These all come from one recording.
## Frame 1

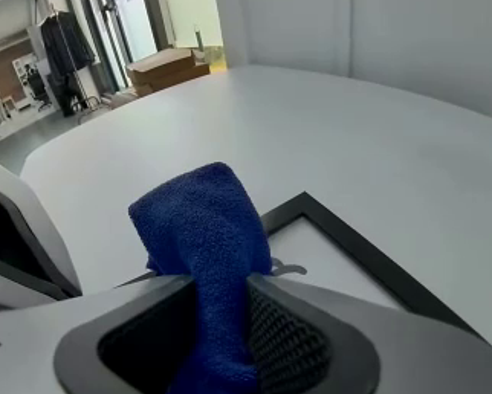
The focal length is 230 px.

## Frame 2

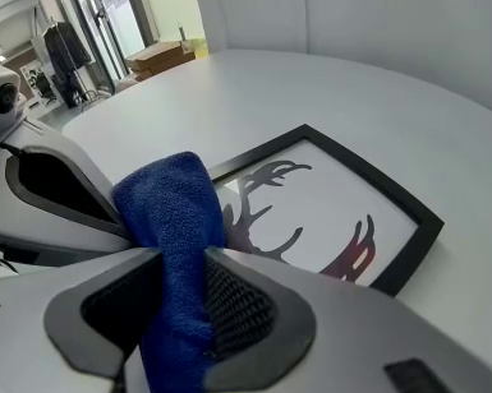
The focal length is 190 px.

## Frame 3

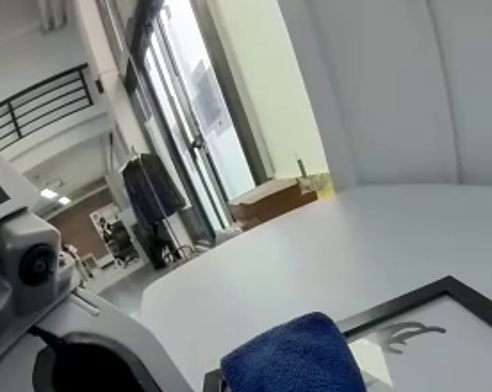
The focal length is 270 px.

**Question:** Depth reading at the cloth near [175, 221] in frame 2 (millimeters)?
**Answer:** 108 mm

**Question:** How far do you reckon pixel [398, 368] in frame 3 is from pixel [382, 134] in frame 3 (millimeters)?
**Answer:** 607 mm

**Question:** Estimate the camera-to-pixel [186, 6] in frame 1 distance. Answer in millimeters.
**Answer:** 945 mm

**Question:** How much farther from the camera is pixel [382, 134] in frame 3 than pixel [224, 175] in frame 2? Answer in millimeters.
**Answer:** 446 mm

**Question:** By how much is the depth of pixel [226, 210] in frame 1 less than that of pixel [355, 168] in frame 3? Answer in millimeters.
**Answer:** 594 mm

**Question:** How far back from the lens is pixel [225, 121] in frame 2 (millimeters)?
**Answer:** 237 mm

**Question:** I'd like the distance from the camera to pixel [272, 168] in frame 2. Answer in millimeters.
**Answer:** 170 mm

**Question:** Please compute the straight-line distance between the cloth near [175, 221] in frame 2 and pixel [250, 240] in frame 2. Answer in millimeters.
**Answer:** 52 mm

